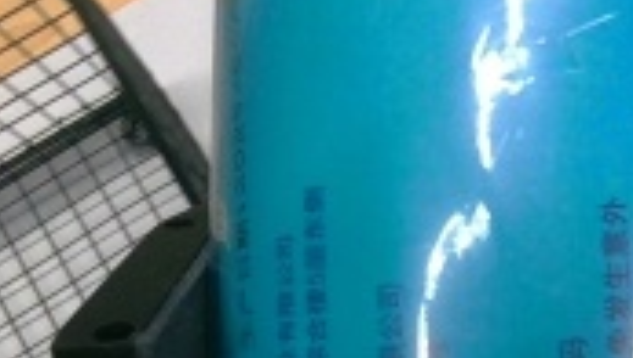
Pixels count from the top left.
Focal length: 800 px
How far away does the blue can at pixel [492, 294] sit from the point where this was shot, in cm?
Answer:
6.5 cm
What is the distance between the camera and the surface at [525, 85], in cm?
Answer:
6.8 cm
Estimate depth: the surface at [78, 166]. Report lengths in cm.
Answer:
33.5 cm
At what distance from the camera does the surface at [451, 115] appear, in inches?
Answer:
2.7 in
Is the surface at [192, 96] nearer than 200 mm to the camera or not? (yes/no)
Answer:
no
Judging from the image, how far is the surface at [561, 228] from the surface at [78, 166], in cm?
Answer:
29.2 cm
